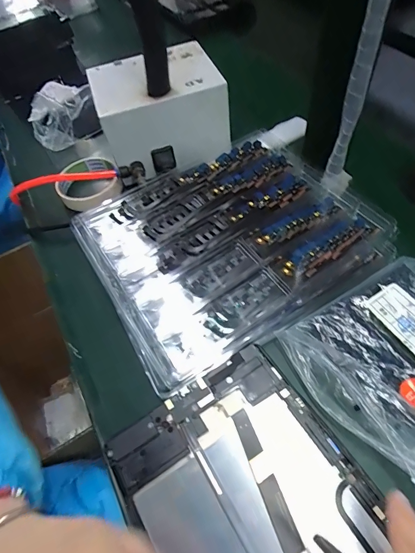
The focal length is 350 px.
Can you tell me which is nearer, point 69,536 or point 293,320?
point 69,536

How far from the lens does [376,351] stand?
0.305 m

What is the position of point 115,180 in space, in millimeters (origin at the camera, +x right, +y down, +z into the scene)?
(-120, -126, 454)

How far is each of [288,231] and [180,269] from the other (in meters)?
0.123

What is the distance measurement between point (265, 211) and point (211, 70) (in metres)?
0.198

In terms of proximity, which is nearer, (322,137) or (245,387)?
(245,387)

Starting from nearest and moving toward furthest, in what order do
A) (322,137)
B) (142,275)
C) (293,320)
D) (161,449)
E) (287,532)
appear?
(287,532) → (161,449) → (293,320) → (142,275) → (322,137)

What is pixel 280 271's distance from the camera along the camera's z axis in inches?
13.19

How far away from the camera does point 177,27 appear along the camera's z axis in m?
0.746

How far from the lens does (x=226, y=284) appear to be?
332 mm

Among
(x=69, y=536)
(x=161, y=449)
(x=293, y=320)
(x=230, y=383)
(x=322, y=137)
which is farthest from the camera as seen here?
(x=322, y=137)

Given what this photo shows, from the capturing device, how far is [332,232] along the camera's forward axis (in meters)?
0.357

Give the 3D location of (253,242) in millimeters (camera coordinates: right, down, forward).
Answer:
(48, -36, 359)

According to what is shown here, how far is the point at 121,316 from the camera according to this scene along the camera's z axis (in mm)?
325

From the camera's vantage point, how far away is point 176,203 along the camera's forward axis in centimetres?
38.7

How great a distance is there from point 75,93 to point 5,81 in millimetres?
229

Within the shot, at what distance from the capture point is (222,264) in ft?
1.129

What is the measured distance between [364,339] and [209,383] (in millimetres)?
145

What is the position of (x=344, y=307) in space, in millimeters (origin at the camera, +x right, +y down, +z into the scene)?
(128, 29, 325)

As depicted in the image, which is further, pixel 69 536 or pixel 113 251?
pixel 113 251

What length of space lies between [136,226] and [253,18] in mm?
709

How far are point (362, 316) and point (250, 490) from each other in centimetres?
17.8

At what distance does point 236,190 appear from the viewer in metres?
0.392
